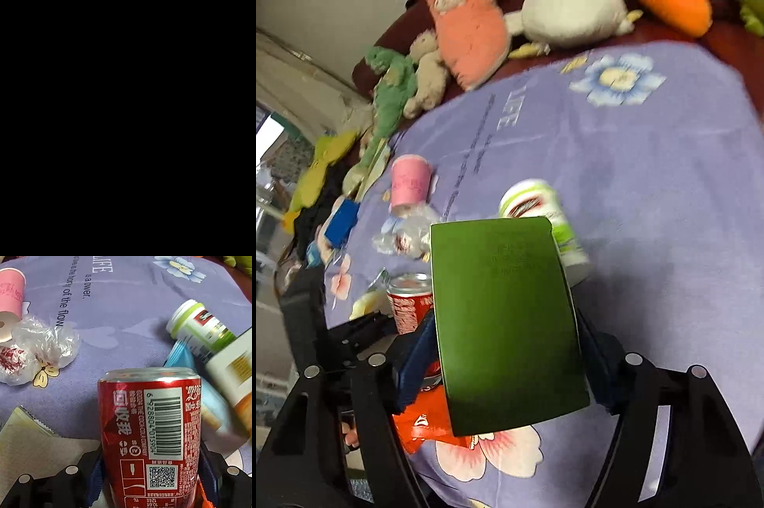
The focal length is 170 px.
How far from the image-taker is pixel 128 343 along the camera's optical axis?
7.24 inches

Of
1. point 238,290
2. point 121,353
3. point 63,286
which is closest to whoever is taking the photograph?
point 121,353

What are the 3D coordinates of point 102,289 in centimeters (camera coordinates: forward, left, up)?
(22.8, 4.0, 14.1)

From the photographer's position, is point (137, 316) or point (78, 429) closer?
point (78, 429)

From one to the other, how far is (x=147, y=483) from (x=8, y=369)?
0.448 feet

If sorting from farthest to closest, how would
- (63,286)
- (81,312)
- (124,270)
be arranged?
(124,270) > (63,286) > (81,312)

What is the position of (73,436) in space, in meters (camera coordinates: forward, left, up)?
(0.132, 0.045, -0.044)

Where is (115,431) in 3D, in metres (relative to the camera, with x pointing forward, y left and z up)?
(0.074, 0.005, -0.022)

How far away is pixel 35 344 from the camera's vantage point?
0.13 m

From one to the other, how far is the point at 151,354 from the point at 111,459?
0.13m

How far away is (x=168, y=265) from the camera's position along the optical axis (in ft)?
1.01

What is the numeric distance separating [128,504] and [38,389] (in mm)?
128

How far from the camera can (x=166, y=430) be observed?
0.07 m

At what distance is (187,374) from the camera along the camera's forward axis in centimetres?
7.3

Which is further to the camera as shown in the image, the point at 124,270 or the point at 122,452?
the point at 124,270

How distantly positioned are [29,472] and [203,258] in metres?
0.98

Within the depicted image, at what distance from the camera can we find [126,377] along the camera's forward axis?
7.1 centimetres

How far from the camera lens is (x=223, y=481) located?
59 millimetres

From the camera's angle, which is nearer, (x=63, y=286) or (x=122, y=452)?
(x=122, y=452)

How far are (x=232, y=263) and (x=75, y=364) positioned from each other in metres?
0.94

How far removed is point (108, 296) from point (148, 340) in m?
0.10

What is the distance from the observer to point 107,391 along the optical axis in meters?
0.07

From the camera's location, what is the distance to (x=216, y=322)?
14.6cm
